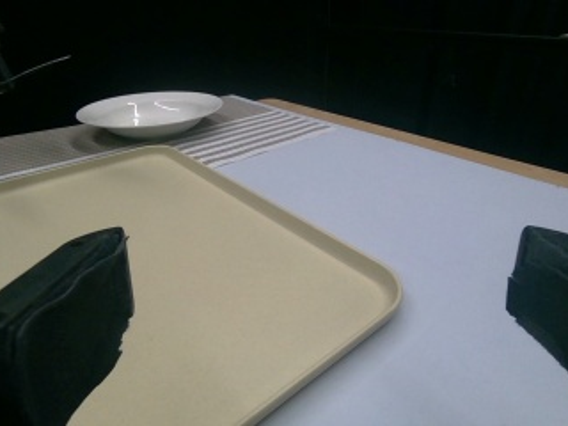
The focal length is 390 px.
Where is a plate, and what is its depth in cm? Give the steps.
Position in the image: (141, 116)
Endpoints: (77, 115), (210, 115)
Size in pixels = 210 - 77 = 133 px
Real size ~ 19.2 cm
Distance = focal length * real size / size in pixels = 390 * 19.2 / 133 = 56.3 cm
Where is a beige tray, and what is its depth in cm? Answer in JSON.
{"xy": [261, 297], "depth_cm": 25.8}
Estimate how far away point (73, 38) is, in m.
0.742
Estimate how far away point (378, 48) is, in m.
1.413
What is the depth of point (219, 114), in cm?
65.8
